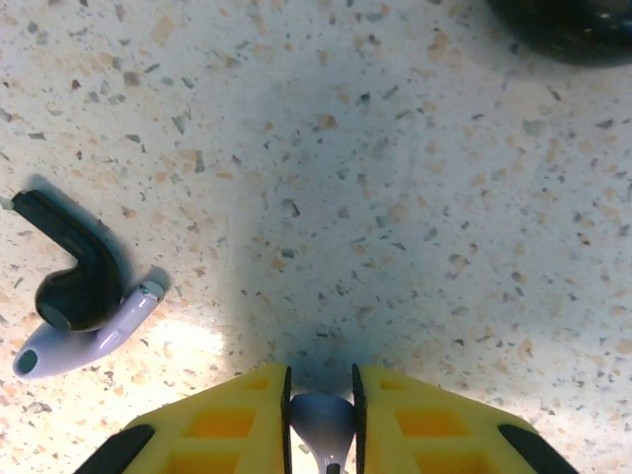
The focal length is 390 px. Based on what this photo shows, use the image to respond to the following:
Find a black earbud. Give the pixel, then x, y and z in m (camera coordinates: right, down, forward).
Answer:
(75, 271), at (-0.052, 0.006, 0.082)

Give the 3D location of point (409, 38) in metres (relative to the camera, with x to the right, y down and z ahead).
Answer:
(0.018, -0.040, 0.075)

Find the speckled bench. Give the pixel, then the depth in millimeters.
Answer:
[415,197], 84 millimeters

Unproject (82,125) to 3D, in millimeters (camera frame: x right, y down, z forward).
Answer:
(-49, -24, 81)

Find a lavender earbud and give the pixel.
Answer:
(322,423)

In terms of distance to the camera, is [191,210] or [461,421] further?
[191,210]

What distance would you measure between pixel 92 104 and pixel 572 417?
0.446 ft

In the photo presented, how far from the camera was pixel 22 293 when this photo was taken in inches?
3.60

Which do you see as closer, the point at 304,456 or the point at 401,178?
the point at 401,178

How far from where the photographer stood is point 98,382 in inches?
3.86

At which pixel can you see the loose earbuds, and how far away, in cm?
[84,296], 7.9 cm

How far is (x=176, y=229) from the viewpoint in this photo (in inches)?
3.41

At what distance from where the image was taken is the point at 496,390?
0.097 metres

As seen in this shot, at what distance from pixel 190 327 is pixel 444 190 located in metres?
0.067

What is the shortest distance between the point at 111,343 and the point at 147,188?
38mm

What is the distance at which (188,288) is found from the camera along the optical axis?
0.297ft

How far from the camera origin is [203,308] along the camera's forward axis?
92 millimetres

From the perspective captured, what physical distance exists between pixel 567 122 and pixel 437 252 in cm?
3.7

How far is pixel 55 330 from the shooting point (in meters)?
0.081

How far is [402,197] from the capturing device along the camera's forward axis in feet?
0.275
